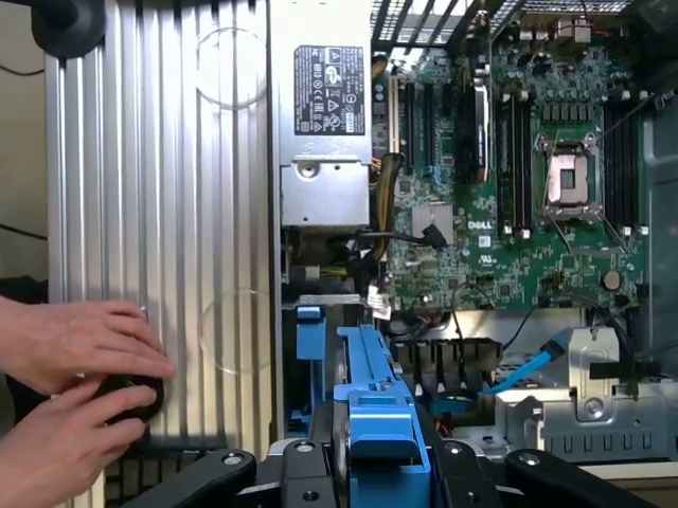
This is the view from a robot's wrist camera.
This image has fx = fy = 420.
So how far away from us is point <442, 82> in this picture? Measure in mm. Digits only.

450

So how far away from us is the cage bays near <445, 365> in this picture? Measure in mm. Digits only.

377

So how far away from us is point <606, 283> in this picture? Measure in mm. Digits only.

461

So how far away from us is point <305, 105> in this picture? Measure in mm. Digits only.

294

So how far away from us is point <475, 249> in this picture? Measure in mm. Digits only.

456

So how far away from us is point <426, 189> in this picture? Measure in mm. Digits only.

451

